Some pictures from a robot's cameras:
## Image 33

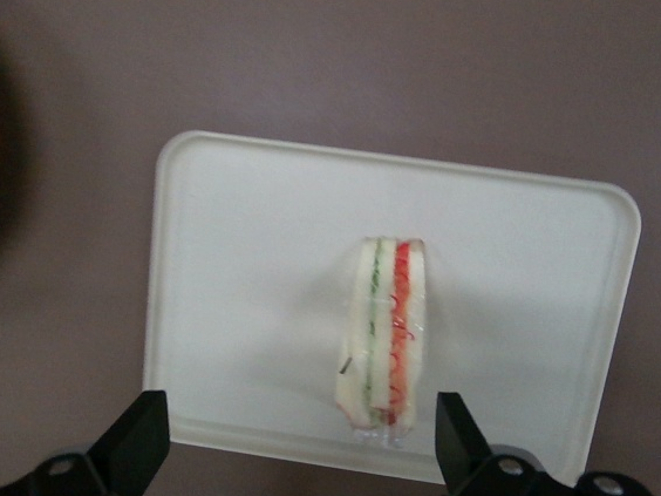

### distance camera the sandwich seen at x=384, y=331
About 317 mm

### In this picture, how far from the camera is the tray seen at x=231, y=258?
About 377 mm

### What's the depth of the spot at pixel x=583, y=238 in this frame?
About 351 mm

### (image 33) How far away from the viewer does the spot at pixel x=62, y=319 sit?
About 398 mm

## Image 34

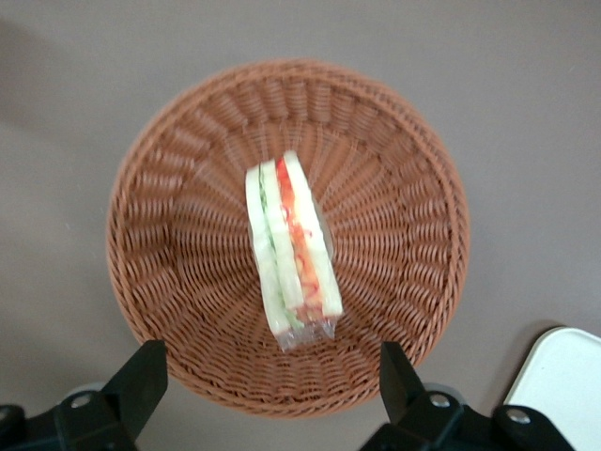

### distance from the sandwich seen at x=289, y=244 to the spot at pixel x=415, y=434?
About 156 mm

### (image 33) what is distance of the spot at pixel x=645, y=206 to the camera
About 345 mm

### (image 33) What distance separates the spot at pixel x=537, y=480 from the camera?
About 98 mm

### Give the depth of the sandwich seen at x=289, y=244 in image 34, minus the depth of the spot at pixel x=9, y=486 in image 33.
128 mm

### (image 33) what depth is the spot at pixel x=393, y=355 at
About 308 mm

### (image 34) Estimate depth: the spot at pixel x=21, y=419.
About 104 mm

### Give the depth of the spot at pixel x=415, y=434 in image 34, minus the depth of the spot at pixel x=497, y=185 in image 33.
-266 mm

